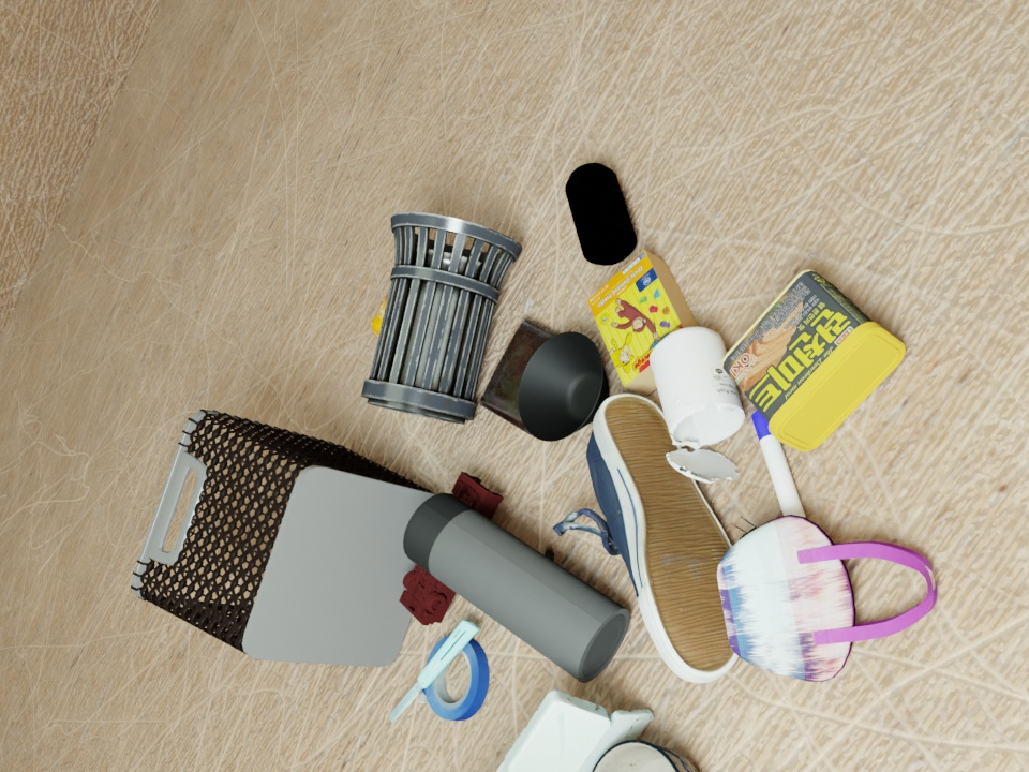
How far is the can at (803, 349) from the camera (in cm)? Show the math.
Edge pixels: (879, 324), (776, 439)
Actual size across the view ≈ 14.0 cm
Size in pixels = √((879 - 776)² + (439 - 324)²) = 154 px
Focal length ≈ 980 px
Distance = focal length × actual size / size in pixels = 980 × 14.0 / 154 = 89.1 cm
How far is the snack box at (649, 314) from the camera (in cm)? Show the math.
Edge pixels: (601, 286), (654, 391)
Actual size across the view ≈ 12.6 cm
Size in pixels = √((654 - 601)² + (391 - 286)²) = 118 px
Distance = focal length × actual size / size in pixels = 980 × 12.6 / 118 = 104.6 cm
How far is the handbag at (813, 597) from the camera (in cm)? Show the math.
Edge pixels: (719, 596), (936, 596)
Actual size across the view ≈ 18.1 cm
Size in pixels = 936 - 719 = 217 px
Distance = focal length × actual size / size in pixels = 980 × 18.1 / 217 = 81.7 cm
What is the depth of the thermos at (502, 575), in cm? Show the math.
Edge pixels: (411, 516), (616, 652)
Actual size across the view ≈ 25.2 cm
Size in pixels = √((616 - 411)² + (652 - 516)²) = 246 px
Distance = focal length × actual size / size in pixels = 980 × 25.2 / 246 = 100.4 cm
